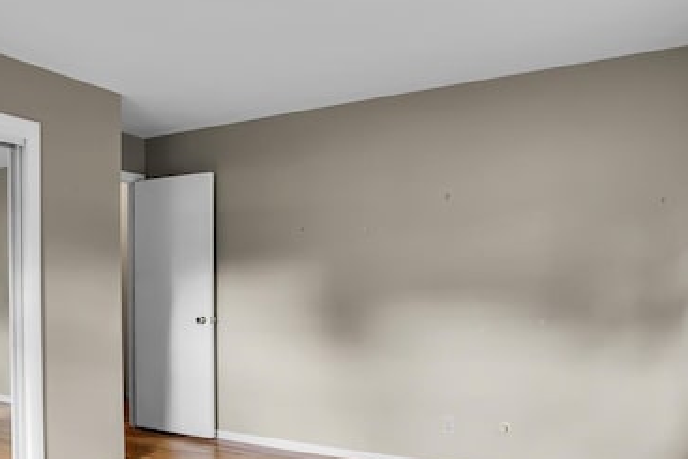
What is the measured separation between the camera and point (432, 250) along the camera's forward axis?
4210 mm

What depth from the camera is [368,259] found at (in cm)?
443

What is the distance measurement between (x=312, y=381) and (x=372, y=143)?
70.3 inches

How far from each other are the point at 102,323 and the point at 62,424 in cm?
67

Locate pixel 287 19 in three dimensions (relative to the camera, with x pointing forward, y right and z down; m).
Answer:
(3.20, -0.29, -1.04)

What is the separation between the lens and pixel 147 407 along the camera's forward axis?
5185 mm

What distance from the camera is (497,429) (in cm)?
391

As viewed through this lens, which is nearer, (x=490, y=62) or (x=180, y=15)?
(x=180, y=15)

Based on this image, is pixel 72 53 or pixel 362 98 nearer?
pixel 72 53

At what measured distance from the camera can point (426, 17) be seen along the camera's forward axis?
10.5 ft

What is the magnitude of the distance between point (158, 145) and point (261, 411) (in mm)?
2466

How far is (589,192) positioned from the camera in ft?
12.4

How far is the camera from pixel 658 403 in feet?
11.6

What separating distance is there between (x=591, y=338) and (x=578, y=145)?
1.15m

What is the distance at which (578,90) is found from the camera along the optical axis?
3876mm

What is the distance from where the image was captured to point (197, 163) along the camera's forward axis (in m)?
5.20

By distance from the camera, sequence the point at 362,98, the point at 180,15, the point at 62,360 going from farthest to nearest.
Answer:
the point at 362,98 → the point at 62,360 → the point at 180,15

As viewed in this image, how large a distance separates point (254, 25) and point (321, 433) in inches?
112

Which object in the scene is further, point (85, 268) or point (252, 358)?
point (252, 358)

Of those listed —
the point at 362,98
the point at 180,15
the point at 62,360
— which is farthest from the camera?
the point at 362,98

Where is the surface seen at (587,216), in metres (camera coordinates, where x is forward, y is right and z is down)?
(3.78, 1.44, -0.07)

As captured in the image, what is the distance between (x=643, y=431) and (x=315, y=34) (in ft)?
9.42

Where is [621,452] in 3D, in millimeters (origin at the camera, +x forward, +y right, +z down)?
(3588, 1607, 1300)
